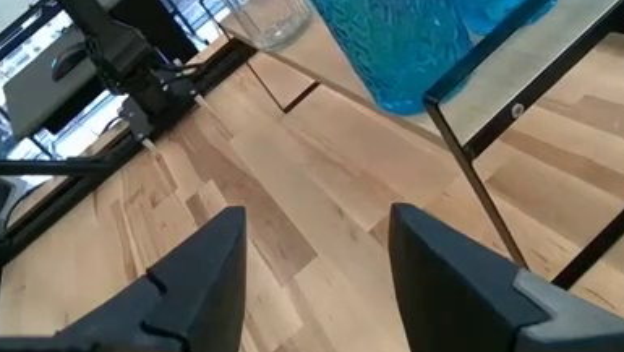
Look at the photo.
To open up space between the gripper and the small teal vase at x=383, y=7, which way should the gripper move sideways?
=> Left
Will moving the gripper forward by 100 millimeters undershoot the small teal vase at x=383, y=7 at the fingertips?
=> Yes
